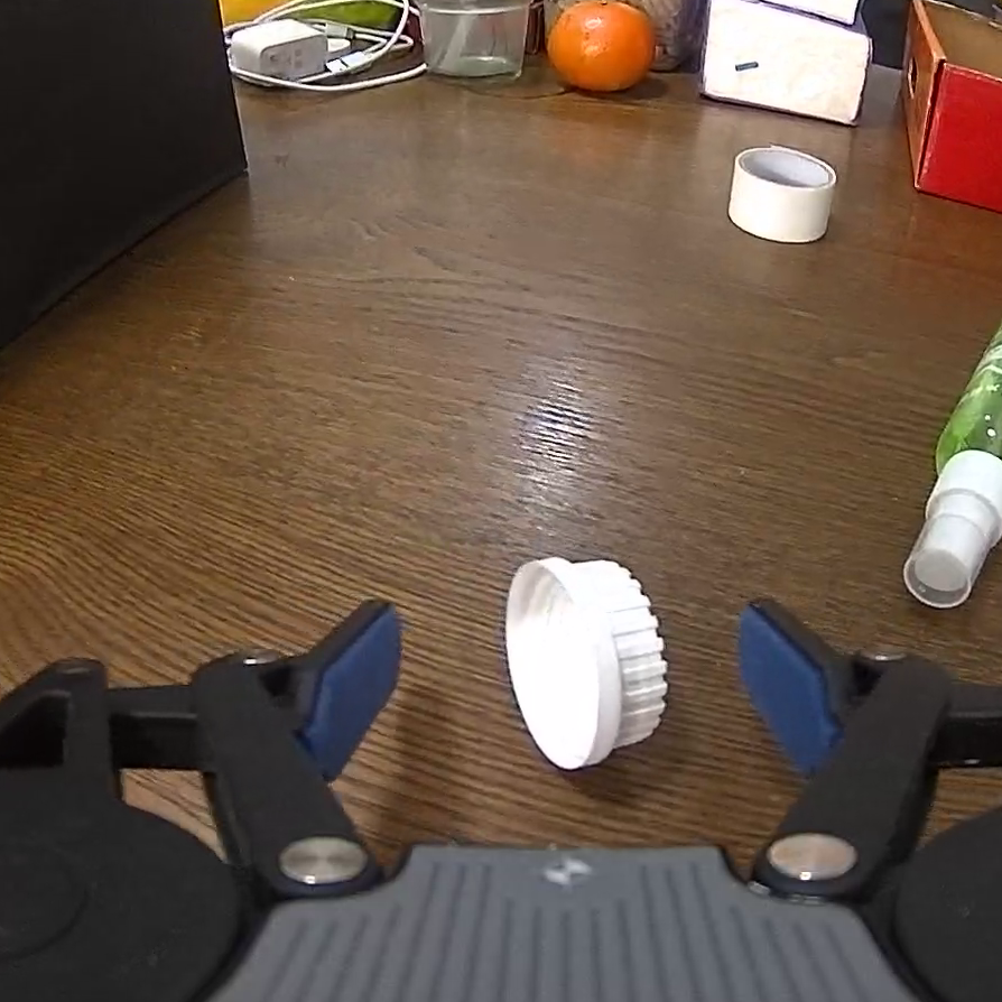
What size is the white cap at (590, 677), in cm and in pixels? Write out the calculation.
Actual size ~ 3.7 cm
Opposite edges: (561, 559), (609, 752)
Apparent size = sqrt((609 - 561)**2 + (752 - 559)**2) = 199 px
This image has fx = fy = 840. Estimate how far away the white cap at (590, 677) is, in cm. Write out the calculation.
Depth = focal length * actual size / apparent size = 840 * 3.7 / 199 = 15.6 cm
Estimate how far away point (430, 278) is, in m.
0.304
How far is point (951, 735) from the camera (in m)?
0.087
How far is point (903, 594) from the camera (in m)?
0.197
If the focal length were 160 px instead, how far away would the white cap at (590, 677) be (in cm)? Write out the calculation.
Depth = focal length * actual size / apparent size = 160 * 3.7 / 199 = 3.0 cm
